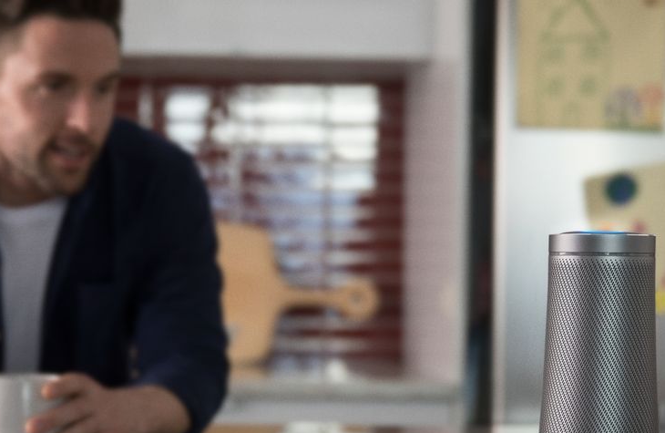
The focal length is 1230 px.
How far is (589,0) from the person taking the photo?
2.27 metres

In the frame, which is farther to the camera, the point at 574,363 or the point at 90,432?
the point at 90,432

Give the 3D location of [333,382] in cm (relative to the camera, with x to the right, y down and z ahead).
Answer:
(0, 32, 232)

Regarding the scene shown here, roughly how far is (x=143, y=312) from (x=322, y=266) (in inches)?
55.3

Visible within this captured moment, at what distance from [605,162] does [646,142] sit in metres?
0.08

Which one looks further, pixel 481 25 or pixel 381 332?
pixel 381 332

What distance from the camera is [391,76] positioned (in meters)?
2.93

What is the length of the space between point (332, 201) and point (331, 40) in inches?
20.5

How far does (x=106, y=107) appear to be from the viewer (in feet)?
5.12

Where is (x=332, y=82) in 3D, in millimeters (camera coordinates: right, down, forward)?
(-1, -323, 2965)

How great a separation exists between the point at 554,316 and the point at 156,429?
537 mm

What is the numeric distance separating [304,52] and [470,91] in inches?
16.4

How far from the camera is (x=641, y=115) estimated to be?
2.27 meters

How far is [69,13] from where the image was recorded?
1522mm

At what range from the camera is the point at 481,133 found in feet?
7.53

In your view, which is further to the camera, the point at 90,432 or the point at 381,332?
the point at 381,332

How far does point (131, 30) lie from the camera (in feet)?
8.29

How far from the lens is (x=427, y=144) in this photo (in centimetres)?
266

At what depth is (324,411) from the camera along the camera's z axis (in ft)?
7.65

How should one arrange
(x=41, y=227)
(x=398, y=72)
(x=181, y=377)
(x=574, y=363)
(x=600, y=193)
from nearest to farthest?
(x=574, y=363) < (x=181, y=377) < (x=41, y=227) < (x=600, y=193) < (x=398, y=72)

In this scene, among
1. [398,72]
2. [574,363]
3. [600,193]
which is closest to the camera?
[574,363]

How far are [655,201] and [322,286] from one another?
0.92 meters

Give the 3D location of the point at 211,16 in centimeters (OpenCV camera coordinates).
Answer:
(-25, -41, 254)
